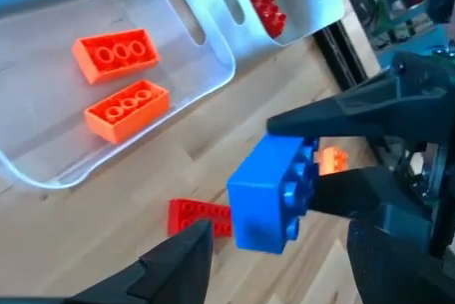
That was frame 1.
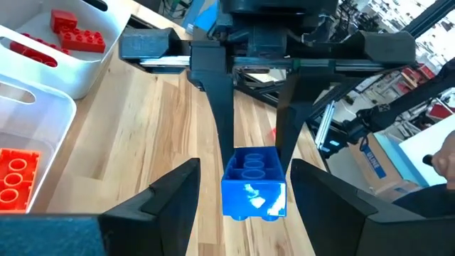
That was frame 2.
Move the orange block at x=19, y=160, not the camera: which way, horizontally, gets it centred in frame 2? right
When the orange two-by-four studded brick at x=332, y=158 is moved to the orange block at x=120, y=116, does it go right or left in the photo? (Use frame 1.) left
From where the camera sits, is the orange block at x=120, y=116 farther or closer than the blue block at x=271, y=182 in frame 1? farther
